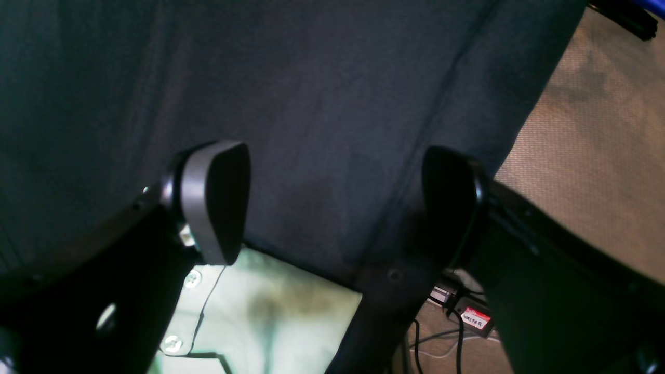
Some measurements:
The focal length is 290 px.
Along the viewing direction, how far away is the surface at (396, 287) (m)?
approximately 0.237 meters
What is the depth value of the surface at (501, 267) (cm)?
approximately 6.9 centimeters
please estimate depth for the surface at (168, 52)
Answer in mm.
approximately 269 millimeters
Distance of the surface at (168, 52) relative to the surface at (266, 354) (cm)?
approximately 29.6 centimeters
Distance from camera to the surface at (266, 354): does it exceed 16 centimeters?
yes
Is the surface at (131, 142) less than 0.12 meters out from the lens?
no
